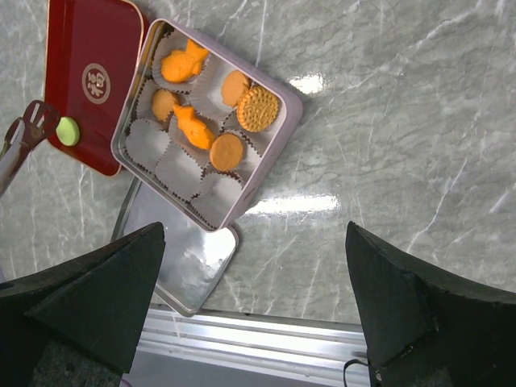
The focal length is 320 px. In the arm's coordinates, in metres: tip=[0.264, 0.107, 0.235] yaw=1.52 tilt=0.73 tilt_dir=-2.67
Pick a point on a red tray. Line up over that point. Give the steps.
Red tray: at (95, 36)
Going straight down, the gripper lands at: (343, 160)
Error right in the image ≈ -0.347 m
Error up in the image ≈ 0.153 m
Image right, in the arm's axes = (cos(yaw), sin(yaw)) = (cos(1.52), sin(1.52)) = (0.051, 0.999)
Image up, in the arm's axes = (-sin(yaw), cos(yaw)) = (-0.999, 0.051)
Move = error right × image right + error up × image up = -0.347 × (0.051, 0.999) + 0.153 × (-0.999, 0.051) = (-0.171, -0.339) m
Target = tip + move = (0.264, 0.107) + (-0.171, -0.339) = (0.093, -0.232) m
Distance to move = √((-0.171)² + (-0.339)²) = 0.380 m
Lined up to begin with (within 0.02 m)? 0.380 ≥ 0.02, so no
